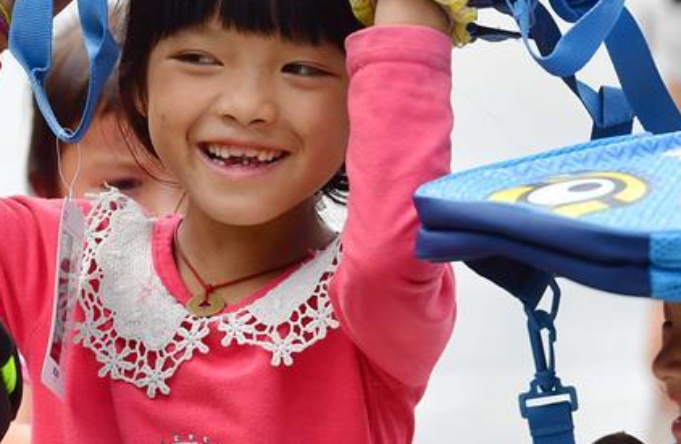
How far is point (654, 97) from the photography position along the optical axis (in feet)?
15.0

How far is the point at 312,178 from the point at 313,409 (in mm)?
242

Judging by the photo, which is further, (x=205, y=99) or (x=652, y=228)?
(x=205, y=99)

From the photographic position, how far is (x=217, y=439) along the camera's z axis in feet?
15.4

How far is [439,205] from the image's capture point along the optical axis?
156 inches

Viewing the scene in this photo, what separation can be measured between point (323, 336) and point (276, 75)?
0.28 m

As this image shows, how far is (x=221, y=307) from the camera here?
15.8 ft

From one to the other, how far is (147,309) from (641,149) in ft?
2.76

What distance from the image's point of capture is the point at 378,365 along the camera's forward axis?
15.2 feet

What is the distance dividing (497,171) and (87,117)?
2.19 feet

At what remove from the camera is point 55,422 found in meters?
4.86

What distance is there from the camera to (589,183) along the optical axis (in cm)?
395

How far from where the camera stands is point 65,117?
622cm

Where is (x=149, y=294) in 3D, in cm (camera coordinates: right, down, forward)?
(-21, 8, 486)

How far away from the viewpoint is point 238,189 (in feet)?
15.2

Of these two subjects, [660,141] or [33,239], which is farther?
[33,239]

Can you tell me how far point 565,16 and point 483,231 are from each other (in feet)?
1.81

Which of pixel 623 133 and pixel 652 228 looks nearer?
pixel 652 228

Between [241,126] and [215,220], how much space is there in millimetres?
279

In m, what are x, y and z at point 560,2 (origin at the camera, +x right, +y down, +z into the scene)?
(0.22, -0.22, 4.40)

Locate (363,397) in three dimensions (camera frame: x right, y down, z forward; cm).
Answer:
(2, 19, 473)
